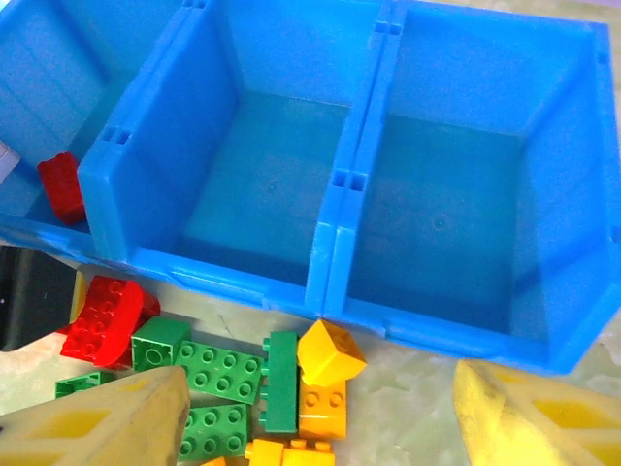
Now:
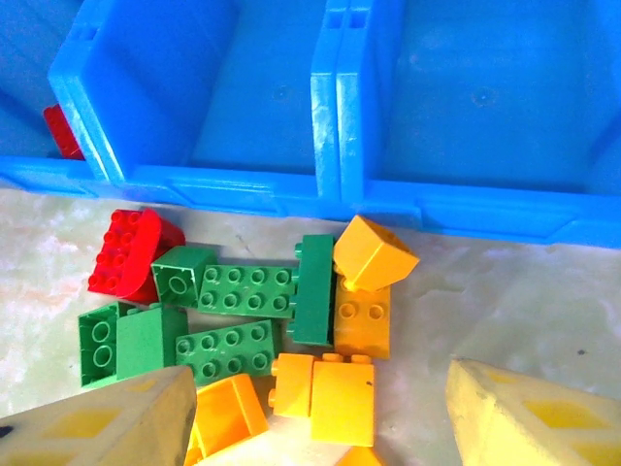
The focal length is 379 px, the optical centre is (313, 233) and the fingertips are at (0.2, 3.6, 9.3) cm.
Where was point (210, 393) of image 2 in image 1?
out of view
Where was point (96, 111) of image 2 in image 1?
[116, 205]
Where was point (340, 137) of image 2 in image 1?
[330, 273]
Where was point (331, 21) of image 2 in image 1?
[337, 180]
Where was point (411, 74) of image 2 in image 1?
[384, 191]
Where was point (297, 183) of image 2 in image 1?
[286, 292]
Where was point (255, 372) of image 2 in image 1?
[229, 453]
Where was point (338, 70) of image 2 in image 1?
[338, 224]
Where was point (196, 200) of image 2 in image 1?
[187, 283]
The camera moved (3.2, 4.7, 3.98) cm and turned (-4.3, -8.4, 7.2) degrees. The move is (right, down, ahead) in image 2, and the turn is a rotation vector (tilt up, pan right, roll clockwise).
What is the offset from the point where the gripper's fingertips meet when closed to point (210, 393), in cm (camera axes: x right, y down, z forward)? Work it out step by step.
Match in image 1: out of view, so can't triangulate
Depth: about 19.2 cm
Right of the camera = (x - centre x) * depth / focal length = (210 - 313) * 19.2 / 379 = -5.2 cm
Down from the camera = (y - centre y) * depth / focal length = (393 - 233) * 19.2 / 379 = 8.1 cm
Offset = (right, down, depth) - fingertips = (-5.2, 8.1, 19.2) - (0.2, 3.6, 9.3) = (-5.4, 4.5, 9.9) cm
Is that point where the fingertips would close? no
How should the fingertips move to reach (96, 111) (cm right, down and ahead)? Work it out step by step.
Match in image 1: (116, 205)
Lens distortion: small
Corrected for the turn = (116, 205) rotated by (4.3, 8.4, -7.2) degrees = (177, 199)
Disparity in y = 199 - 111 = 88 px
Pixels from centre = 199 - 233 = -34 px
Depth = (focal length * move down - pixels from centre * move ahead) / disparity = (379 * 4.7 - (-34) * 3.98) / 88 = (1781.3 - (-135.32)) / 88 = 1916.62 / 88 = 21.8 cm
Right of the camera = (x - centre x) * depth / focal length = (96 - 313) * 21.8 / 379 = -12.5 cm
Down from the camera = (y - centre y) * depth / focal length = (111 - 233) * 21.8 / 379 = -7.0 cm
Offset = (right, down, depth) - fingertips = (-12.5, -7.0, 21.8) - (0.2, 3.6, 9.3) = (-12.7, -10.6, 12.5) cm
Is that point where the fingertips would close? no
